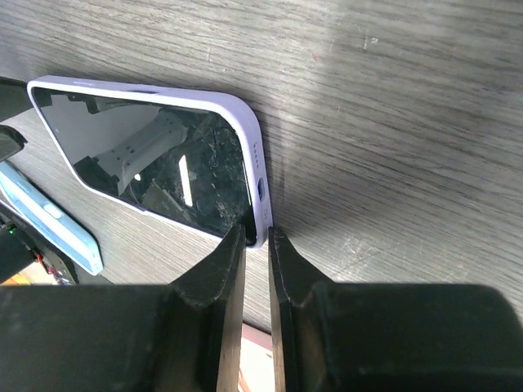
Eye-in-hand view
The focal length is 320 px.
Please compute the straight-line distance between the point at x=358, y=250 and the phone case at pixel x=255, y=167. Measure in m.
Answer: 0.054m
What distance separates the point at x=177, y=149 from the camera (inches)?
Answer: 5.5in
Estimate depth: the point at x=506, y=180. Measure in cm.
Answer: 8.6cm
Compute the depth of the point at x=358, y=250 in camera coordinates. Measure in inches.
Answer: 5.1in
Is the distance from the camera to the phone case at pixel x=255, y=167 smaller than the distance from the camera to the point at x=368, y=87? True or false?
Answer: False
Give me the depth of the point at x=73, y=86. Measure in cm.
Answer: 15.2cm
